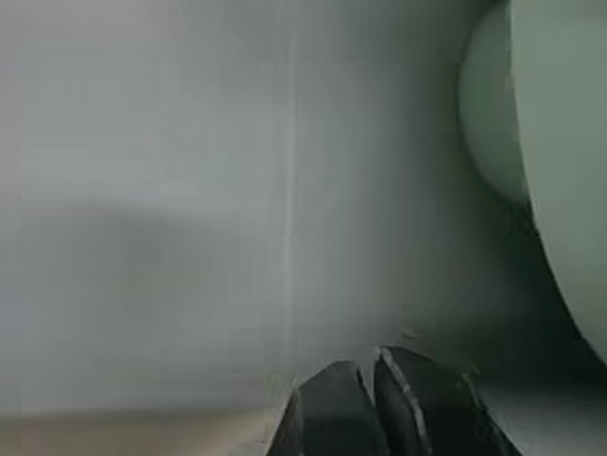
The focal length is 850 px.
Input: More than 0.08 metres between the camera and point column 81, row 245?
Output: yes
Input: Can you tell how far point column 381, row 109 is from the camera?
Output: 17.8 centimetres
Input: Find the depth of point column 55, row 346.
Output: 12.8 centimetres
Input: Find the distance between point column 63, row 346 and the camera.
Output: 12.9 centimetres
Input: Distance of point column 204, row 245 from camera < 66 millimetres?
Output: no
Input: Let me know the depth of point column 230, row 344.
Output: 15.1 centimetres
